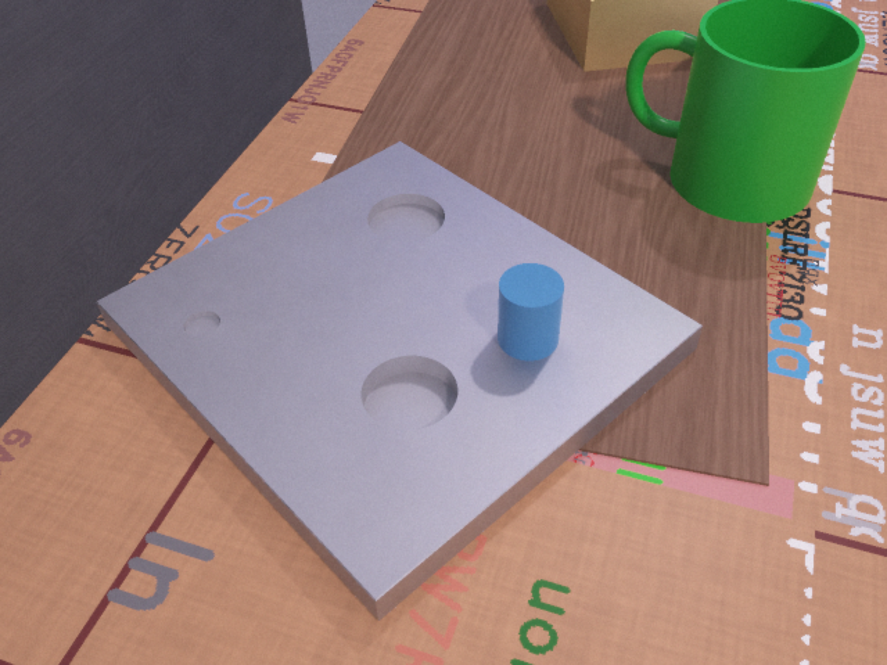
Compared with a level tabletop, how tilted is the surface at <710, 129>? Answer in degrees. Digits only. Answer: 90
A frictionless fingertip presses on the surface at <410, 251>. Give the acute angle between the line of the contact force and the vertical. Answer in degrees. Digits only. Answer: 0
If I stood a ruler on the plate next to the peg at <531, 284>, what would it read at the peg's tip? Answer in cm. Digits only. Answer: 3.4
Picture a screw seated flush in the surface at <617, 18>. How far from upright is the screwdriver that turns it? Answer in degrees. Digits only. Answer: 90
